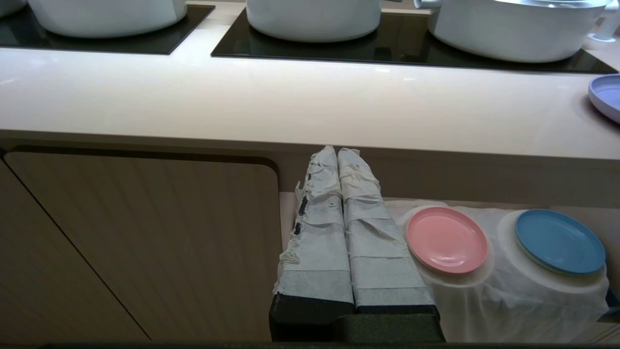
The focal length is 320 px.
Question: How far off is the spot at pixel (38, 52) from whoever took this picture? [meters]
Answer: 0.619 m

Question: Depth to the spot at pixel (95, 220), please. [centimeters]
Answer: 54.6 cm

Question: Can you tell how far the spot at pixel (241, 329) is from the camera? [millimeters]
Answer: 822 mm

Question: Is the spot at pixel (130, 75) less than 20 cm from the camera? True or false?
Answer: False

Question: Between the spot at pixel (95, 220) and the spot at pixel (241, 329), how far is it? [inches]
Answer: 18.4 in

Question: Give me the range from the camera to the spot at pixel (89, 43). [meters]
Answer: 0.661 m

